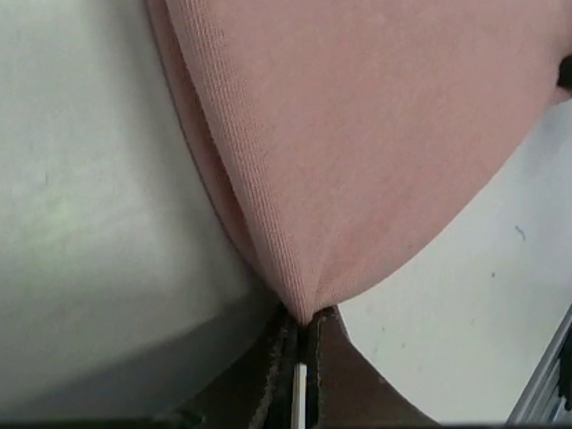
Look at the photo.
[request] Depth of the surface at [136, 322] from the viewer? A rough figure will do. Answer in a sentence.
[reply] The distance from the camera to the surface at [136, 322] is 116 millimeters.
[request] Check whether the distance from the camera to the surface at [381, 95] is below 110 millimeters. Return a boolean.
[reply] False
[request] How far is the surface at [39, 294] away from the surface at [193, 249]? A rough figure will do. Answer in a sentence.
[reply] The actual distance between the surface at [39, 294] and the surface at [193, 249] is close to 35 millimeters.
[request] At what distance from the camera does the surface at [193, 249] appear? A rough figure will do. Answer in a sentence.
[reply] Relative to the camera, the surface at [193, 249] sits at a depth of 125 millimeters.
